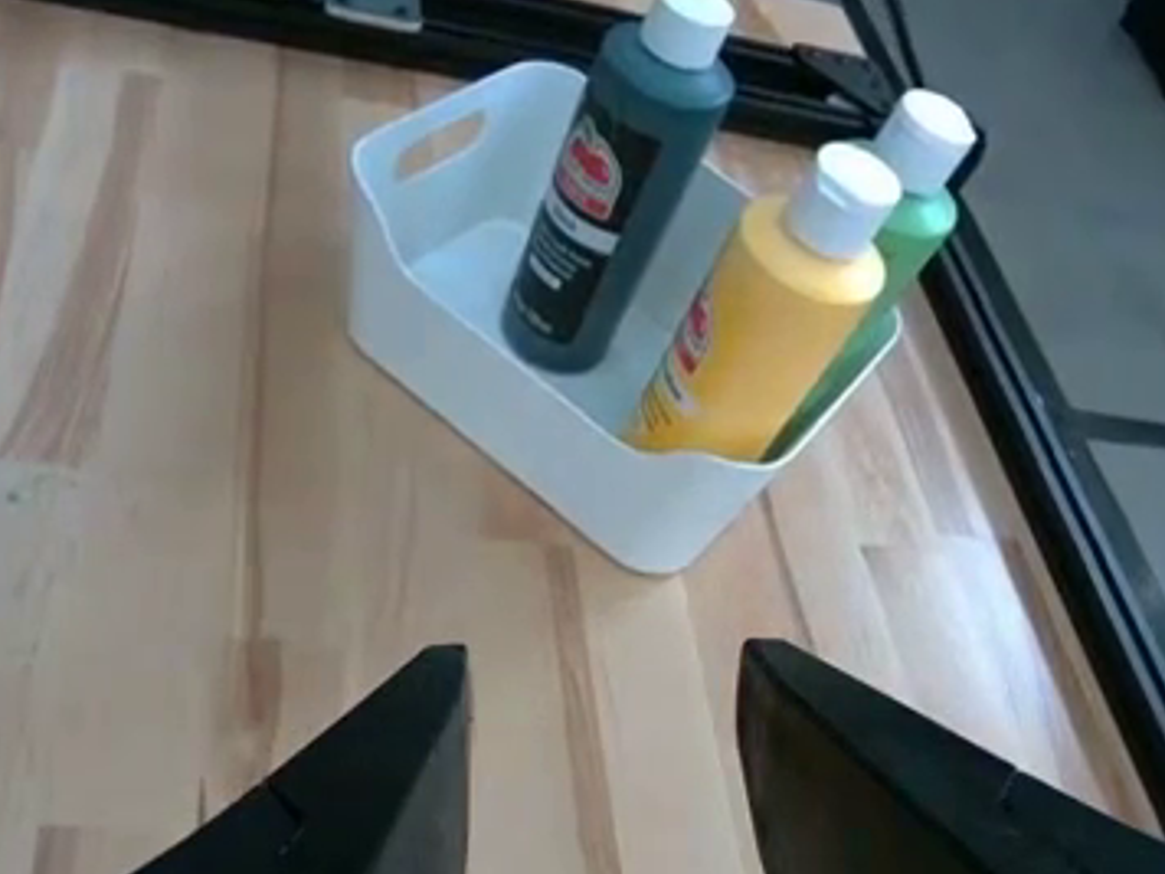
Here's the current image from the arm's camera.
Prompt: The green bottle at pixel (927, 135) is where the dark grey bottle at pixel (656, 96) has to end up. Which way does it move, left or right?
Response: Right.

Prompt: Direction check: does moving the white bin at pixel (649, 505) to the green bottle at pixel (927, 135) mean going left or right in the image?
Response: Right.

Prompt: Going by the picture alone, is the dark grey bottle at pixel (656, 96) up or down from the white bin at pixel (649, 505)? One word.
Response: Up.

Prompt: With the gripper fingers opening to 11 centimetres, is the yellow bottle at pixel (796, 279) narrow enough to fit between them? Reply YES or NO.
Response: YES.

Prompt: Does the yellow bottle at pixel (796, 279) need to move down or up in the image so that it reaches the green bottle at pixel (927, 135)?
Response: Up.

